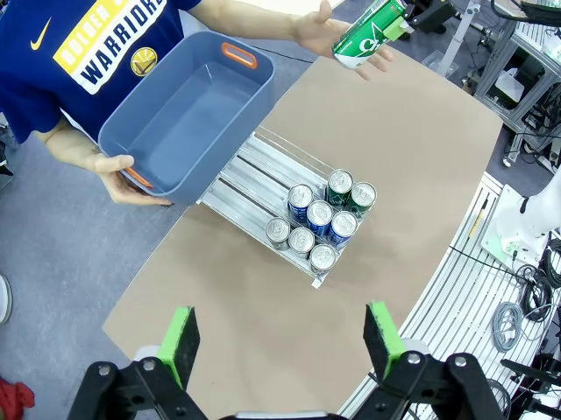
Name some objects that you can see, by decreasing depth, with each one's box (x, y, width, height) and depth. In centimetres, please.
- coiled gray cable: [492, 302, 31, 51]; 76.2 cm
- silver soda can: [266, 217, 25, 33]; 62.6 cm
- silver soda can: [288, 184, 25, 39]; 62.4 cm
- silver soda can: [326, 170, 27, 36]; 62.0 cm
- silver soda can: [288, 228, 27, 31]; 61.6 cm
- silver soda can: [347, 182, 30, 36]; 61.2 cm
- silver soda can: [307, 200, 26, 36]; 60.9 cm
- silver soda can: [309, 244, 28, 31]; 60.5 cm
- silver soda can: [329, 211, 29, 36]; 60.0 cm

